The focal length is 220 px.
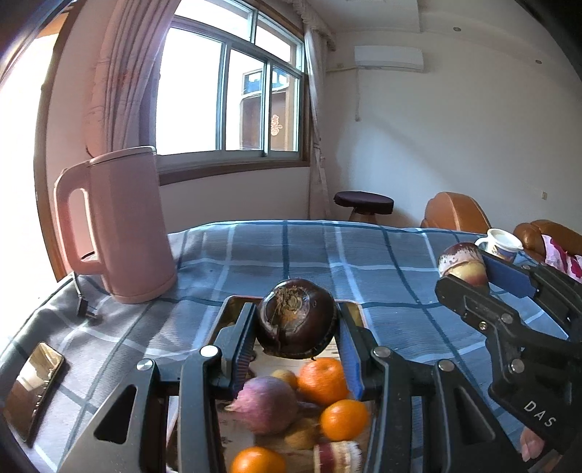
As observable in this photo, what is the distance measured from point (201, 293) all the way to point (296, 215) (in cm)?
210.9

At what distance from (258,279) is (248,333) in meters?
0.264

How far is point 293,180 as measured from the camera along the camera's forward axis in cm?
216.4

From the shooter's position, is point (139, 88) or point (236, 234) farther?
point (139, 88)

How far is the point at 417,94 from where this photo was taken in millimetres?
1723

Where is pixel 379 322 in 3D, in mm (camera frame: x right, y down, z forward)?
(112, 93, 264)

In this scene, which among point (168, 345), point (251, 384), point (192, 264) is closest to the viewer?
point (251, 384)

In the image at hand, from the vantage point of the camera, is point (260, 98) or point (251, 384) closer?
point (251, 384)

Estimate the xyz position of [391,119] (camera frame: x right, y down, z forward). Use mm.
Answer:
(1101, -1466, 2013)

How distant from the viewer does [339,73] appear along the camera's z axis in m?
2.027

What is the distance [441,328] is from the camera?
24.4 cm

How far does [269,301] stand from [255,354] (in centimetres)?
14.2

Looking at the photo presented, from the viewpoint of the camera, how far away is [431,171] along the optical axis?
6.624 ft

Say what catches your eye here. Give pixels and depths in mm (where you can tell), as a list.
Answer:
- mug [499, 245]
- tray [233, 304]: 239 mm

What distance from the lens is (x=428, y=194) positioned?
2.133m

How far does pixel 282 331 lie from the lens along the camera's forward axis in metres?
0.098

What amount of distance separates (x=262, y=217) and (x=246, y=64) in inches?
51.98

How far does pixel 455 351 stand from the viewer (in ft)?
0.664
